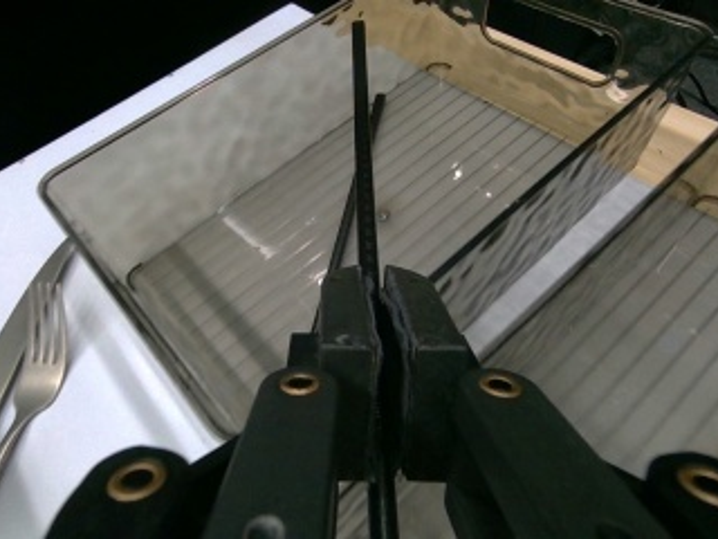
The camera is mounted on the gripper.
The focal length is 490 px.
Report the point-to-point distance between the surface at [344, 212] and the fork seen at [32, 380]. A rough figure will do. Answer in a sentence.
From the surface at [344, 212] to the fork seen at [32, 380] it is 0.18 meters.
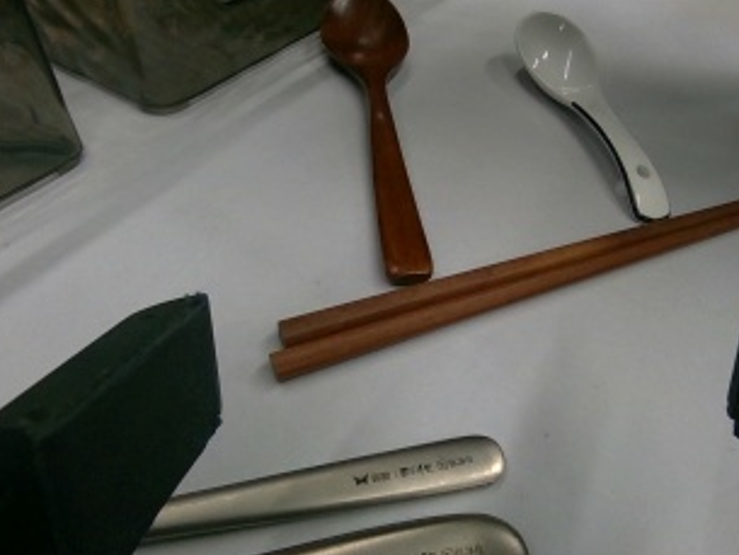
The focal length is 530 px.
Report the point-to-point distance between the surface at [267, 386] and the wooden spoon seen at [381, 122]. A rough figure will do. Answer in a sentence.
From the surface at [267, 386] to the wooden spoon seen at [381, 122] it is 0.12 meters.
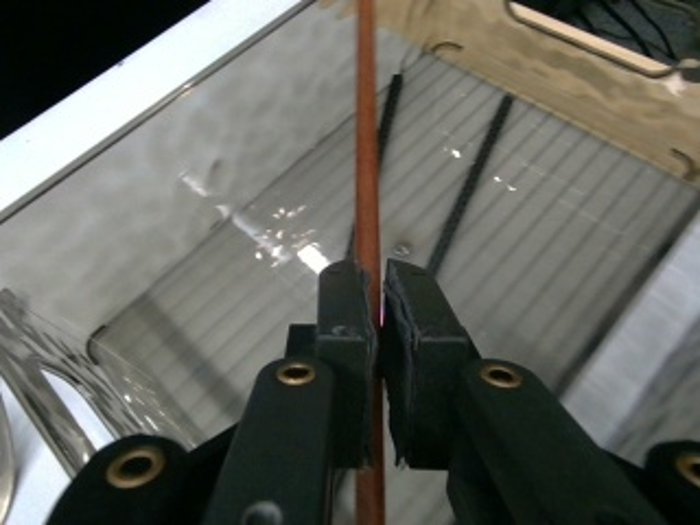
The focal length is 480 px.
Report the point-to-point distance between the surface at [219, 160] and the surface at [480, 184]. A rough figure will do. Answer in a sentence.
From the surface at [219, 160] to the surface at [480, 184] it is 0.12 meters.
